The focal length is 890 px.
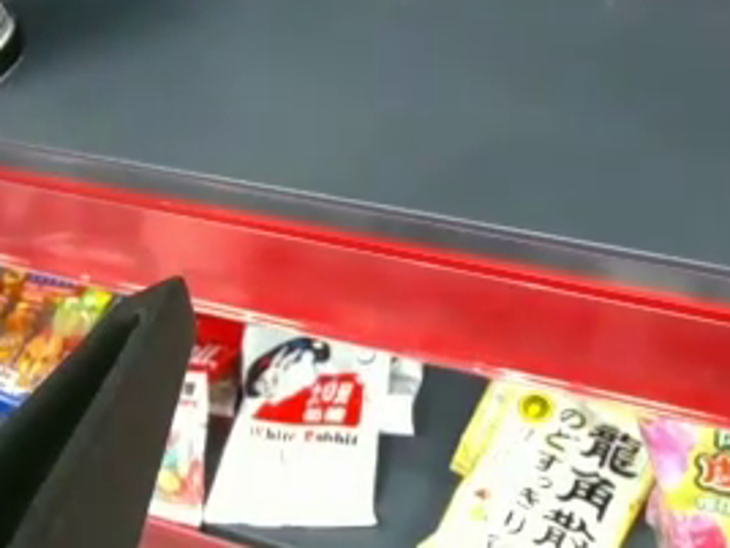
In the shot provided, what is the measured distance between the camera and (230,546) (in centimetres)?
69.3

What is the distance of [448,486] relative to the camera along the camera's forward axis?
0.672 metres

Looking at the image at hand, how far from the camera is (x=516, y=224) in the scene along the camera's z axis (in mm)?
265

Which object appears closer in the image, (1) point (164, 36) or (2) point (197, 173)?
(2) point (197, 173)

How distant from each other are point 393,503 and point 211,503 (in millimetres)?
145

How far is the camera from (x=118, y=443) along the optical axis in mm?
100

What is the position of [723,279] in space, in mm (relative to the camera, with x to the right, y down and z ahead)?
(98, 2, 237)

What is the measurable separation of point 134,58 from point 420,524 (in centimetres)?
41.8

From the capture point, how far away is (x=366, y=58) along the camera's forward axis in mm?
337

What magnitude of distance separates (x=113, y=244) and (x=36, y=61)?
9.6cm

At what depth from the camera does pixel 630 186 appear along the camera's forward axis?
0.872 ft

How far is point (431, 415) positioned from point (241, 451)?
0.152 metres

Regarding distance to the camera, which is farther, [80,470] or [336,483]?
[336,483]

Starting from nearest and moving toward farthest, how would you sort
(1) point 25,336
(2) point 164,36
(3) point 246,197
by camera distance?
(3) point 246,197
(2) point 164,36
(1) point 25,336

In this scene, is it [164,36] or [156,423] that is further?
[164,36]

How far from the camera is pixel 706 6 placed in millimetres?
317

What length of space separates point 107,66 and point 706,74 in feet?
0.743

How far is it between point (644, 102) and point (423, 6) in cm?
10.2

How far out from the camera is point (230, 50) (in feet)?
1.179

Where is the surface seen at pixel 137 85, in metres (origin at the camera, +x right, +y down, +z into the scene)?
(-0.084, -0.070, 0.355)

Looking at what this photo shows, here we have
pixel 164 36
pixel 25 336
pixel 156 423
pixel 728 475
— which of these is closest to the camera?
pixel 156 423

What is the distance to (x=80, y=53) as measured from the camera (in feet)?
1.249

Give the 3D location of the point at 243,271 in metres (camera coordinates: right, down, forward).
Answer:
(-0.040, 0.000, 0.311)
